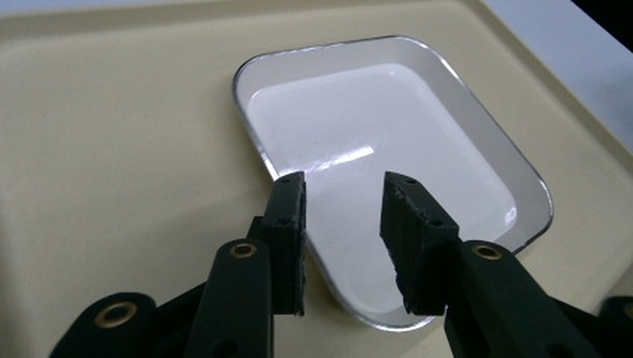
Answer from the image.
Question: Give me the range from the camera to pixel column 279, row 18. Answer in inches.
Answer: 9.0

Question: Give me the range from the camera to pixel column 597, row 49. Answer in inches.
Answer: 14.2

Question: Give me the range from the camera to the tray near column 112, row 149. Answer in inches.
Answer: 6.0

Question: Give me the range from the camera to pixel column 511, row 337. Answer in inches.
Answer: 1.9

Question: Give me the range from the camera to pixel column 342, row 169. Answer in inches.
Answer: 7.3

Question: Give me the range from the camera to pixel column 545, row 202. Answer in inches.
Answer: 8.1

